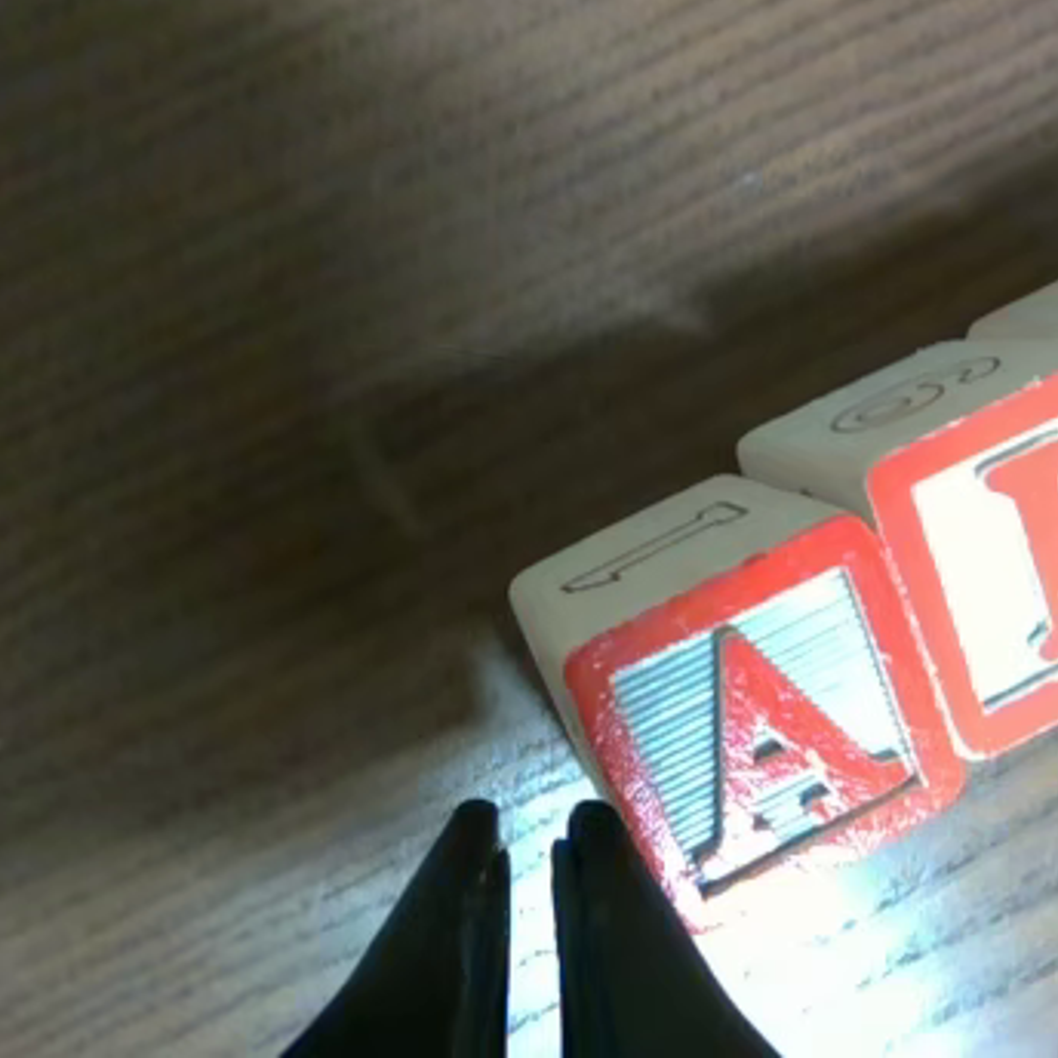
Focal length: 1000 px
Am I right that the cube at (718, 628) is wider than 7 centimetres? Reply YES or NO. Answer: NO
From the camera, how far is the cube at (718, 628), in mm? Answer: 84
